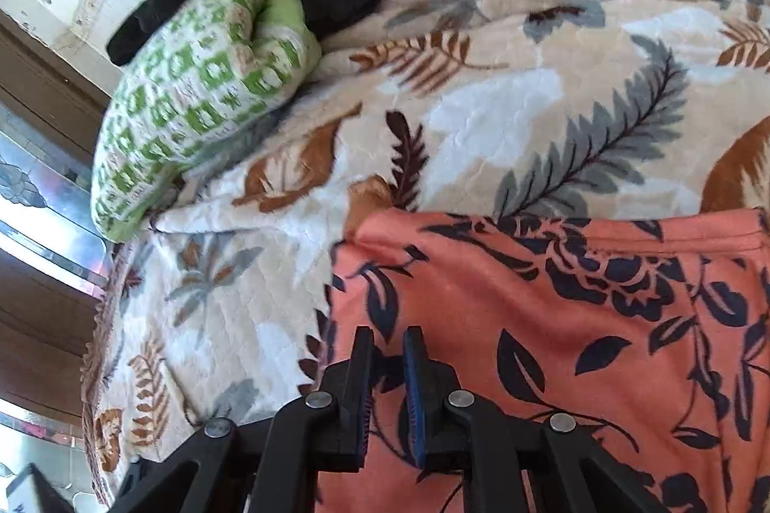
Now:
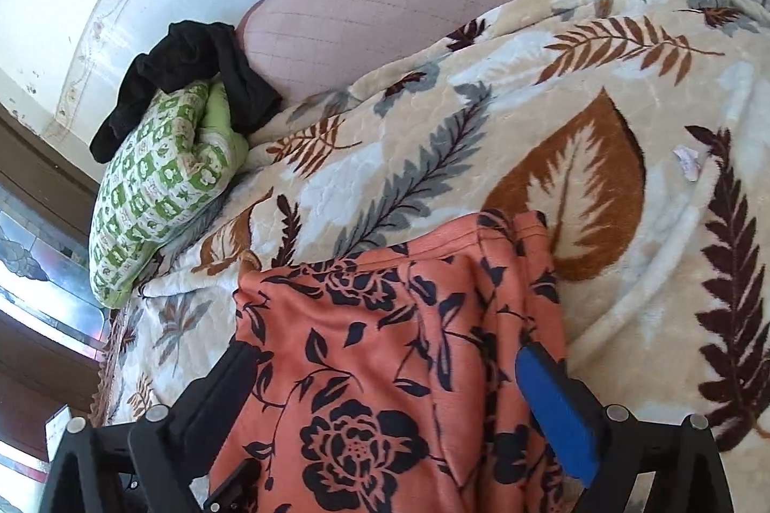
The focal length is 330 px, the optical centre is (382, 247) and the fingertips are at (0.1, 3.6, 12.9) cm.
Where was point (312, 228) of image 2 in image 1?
[450, 163]
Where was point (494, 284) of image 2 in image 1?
[768, 304]
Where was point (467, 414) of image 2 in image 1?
[752, 465]
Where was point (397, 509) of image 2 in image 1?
out of view
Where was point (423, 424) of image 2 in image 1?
[709, 485]
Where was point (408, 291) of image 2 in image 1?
[692, 299]
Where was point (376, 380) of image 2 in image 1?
[652, 429]
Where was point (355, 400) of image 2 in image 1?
[623, 464]
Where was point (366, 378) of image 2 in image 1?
[639, 428]
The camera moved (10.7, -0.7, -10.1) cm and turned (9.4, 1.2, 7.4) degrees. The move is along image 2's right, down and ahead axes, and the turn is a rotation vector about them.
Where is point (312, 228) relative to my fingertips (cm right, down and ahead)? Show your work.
Same point in image 1: (450, 163)
Lens distortion: small
Corrected for the turn = (450, 163) rotated by (-9.4, -1.2, -7.4) degrees = (433, 212)
Parallax in x = 433 - 312 = 121 px
Pixels from centre = 433 - 382 = 51 px
Depth = (focal length * move right - pixels from centre * move ahead) / parallax = (330 * 10.7 - 51 * (-10.1)) / 121 = (3531 - (-515.1)) / 121 = 4046.1 / 121 = 33.4 cm
Right of the camera = (x - centre x) * depth / focal length = (312 - 382) * 33.4 / 330 = -7.1 cm
Down from the camera = (y - centre y) * depth / focal length = (228 - 247) * 33.4 / 330 = -1.9 cm
From the fingertips = (right, down, depth) - fingertips = (-7.1, -1.9, 33.4) - (0.1, 3.6, 12.9) = (-7.2, -5.5, 20.5) cm
Is that point where the fingertips would close? no
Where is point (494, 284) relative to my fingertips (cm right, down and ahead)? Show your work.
Same point in image 1: (768, 304)
Lens distortion: too large to triangulate
Estimated depth: about 16.1 cm
Right of the camera: about 5.7 cm
Down from the camera: about 1.9 cm
From the fingertips = (right, down, depth) - fingertips = (5.7, 1.9, 16.1) - (0.1, 3.6, 12.9) = (5.6, -1.7, 3.2) cm
Is that point where the fingertips would close? no
